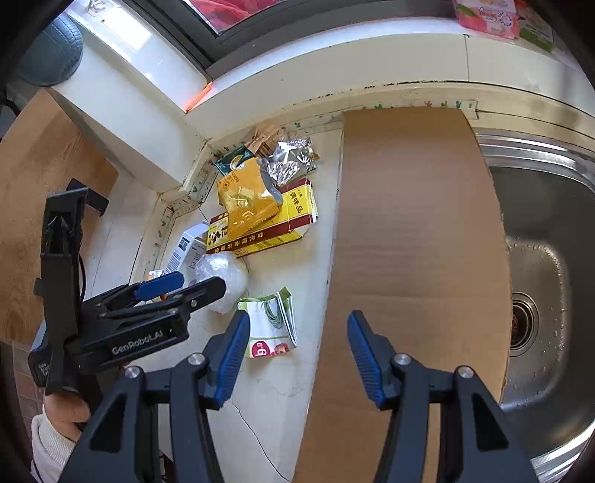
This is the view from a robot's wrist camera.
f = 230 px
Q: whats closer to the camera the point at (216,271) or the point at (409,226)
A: The point at (409,226).
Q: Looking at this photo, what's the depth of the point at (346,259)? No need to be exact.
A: 20 cm.
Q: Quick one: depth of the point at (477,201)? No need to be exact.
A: 16 cm.
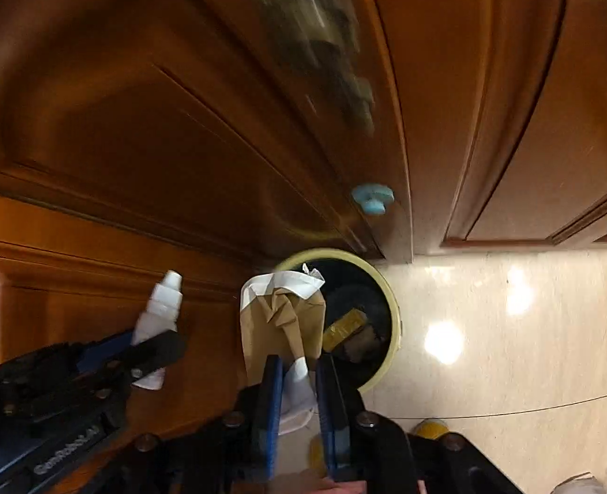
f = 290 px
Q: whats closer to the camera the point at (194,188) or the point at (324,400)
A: The point at (324,400).
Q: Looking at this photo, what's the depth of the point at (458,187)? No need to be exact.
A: 25 cm.
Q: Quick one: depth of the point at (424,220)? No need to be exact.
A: 34 cm.
